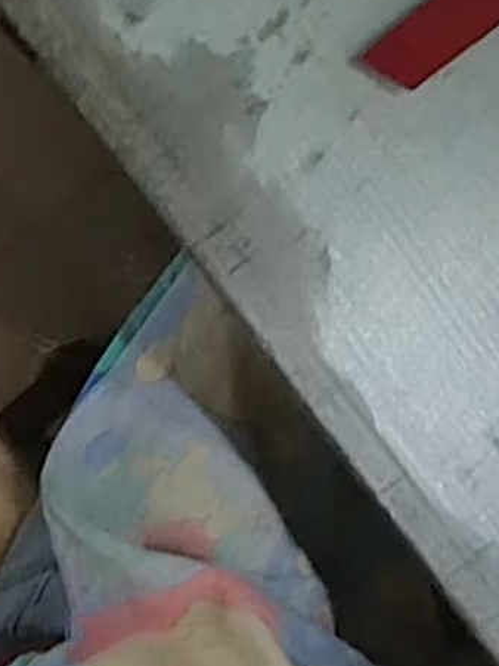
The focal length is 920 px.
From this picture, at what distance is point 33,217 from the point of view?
1048 mm

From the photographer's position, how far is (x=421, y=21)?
36.7 centimetres

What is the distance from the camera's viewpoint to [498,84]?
1.215 feet

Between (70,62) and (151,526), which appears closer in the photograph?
(70,62)

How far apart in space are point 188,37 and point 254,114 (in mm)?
40

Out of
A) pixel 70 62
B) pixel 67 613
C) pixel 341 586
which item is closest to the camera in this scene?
pixel 70 62

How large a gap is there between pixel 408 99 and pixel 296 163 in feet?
0.172

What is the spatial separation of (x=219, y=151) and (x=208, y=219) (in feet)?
0.090

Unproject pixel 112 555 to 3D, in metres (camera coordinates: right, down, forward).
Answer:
(-0.067, 0.110, 0.458)

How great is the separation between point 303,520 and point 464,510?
32.1 centimetres

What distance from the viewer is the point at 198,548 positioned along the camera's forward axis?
0.490m

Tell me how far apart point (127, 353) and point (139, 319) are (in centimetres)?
2.6

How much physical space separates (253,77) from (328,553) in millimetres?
407

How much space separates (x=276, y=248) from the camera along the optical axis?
363 millimetres

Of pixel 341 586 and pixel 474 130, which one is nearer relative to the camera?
pixel 474 130

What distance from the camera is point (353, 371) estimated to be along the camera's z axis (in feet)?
1.203

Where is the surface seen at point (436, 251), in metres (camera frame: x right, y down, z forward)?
(0.076, -0.033, 0.369)

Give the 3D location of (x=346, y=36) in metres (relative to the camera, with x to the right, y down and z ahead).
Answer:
(0.039, -0.120, 0.367)

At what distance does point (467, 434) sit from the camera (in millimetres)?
370

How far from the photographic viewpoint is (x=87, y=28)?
1.175 ft

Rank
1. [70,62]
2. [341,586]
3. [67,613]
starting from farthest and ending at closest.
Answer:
[341,586], [67,613], [70,62]

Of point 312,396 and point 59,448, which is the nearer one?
point 312,396

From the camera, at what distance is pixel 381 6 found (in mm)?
367
